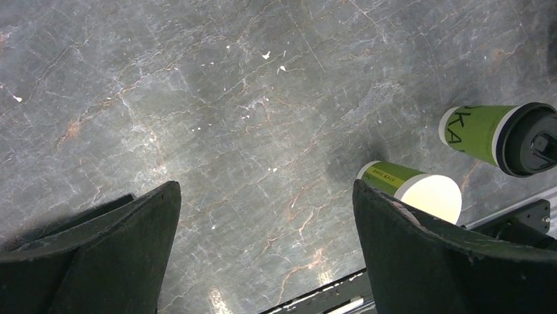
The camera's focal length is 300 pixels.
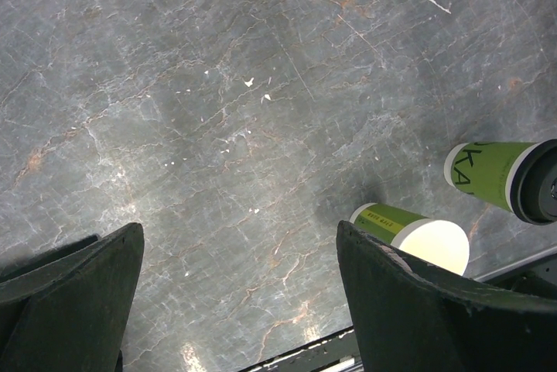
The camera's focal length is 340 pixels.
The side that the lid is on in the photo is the right.
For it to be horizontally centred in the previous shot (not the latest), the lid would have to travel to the left.
